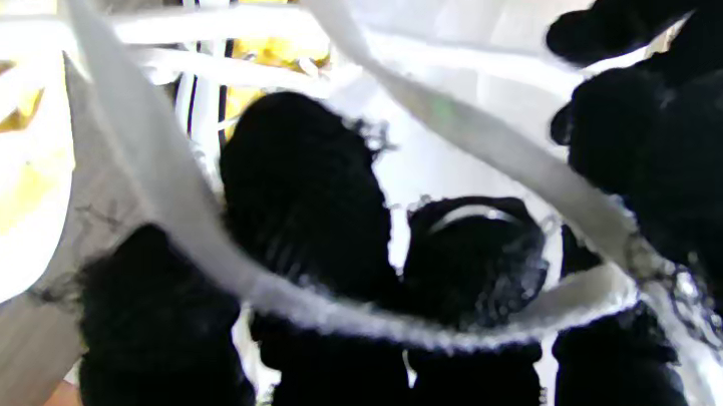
1. Estimate how far from the lens point [330, 342] is. (Unit: centimeters) Answer in a sentence.
That's 8.6 cm.
2. Measure point [473, 290] to point [158, 6], straight line. (Unit: centimeters) Tell me briefly.
roughly 22.7 cm
3. Can you tell if point [272, 251] is closer to the camera than point [158, 6]?
yes
4. Is point [236, 263] less than 3.6 cm away from where the picture was taken?
no
5. how far away is point [178, 281] from point [330, 342]
(Unit: centimeters) Tell me briefly.
About 2.4 cm, straight-line.
